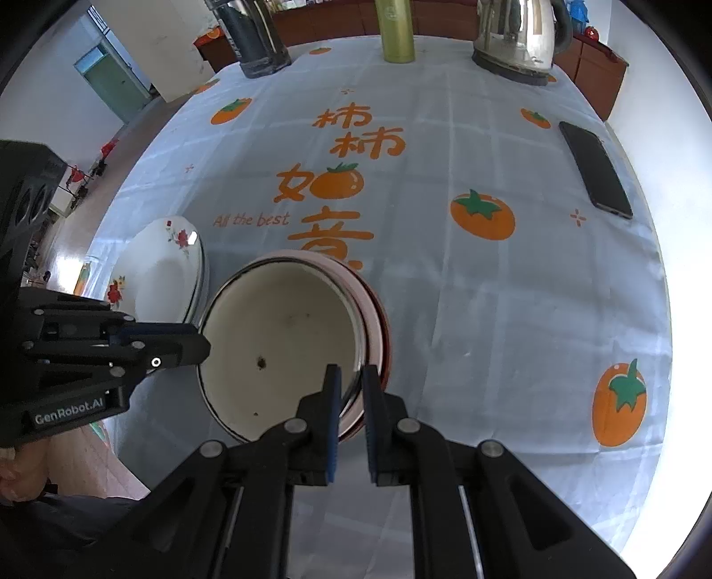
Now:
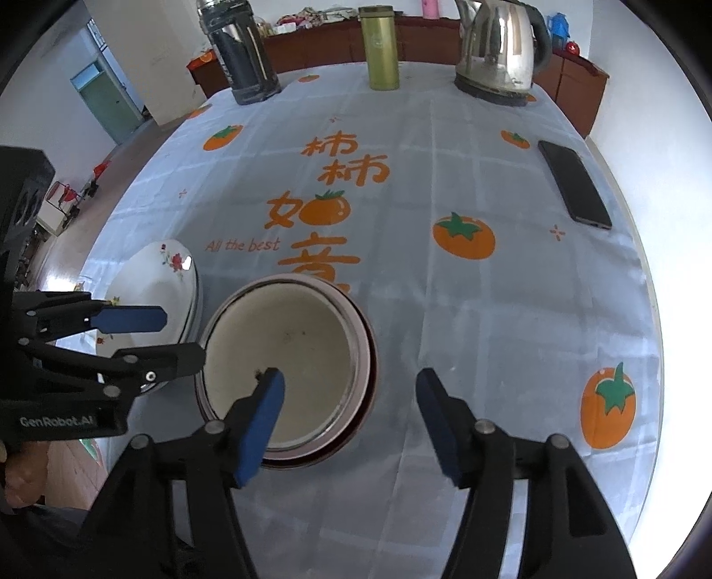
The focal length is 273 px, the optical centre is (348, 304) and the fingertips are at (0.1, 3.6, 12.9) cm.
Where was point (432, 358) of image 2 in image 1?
[446, 342]
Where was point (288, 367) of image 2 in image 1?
[291, 351]
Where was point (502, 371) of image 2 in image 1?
[517, 359]
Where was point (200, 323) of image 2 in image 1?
[205, 301]
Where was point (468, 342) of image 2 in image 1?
[483, 327]
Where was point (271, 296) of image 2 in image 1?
[270, 276]
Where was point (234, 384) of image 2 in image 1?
[234, 369]
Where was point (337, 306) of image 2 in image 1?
[341, 287]
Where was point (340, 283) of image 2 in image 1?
[352, 260]
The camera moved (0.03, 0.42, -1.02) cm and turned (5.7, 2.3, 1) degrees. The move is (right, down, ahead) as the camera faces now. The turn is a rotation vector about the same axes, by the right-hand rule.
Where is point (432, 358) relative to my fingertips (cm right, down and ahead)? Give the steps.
In image 1: (446, 342)
Lens distortion: too large to triangulate
Depth ≈ 20.5 cm
Right of the camera ≈ 6.6 cm
Down from the camera ≈ 4.2 cm
From the fingertips = (right, down, depth) - fingertips = (6.6, 4.2, 20.5) - (0.1, 3.6, 12.9) = (6.5, 0.6, 7.6) cm
Between the fingers? no
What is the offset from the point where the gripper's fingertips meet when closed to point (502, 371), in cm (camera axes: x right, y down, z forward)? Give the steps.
In image 1: (517, 359)
Lens distortion: too large to triangulate
Depth ≈ 19.0 cm
Right of the camera ≈ 12.4 cm
Down from the camera ≈ 5.4 cm
From the fingertips = (right, down, depth) - fingertips = (12.4, 5.4, 19.0) - (0.1, 3.6, 12.9) = (12.3, 1.8, 6.1) cm
Between the fingers? no
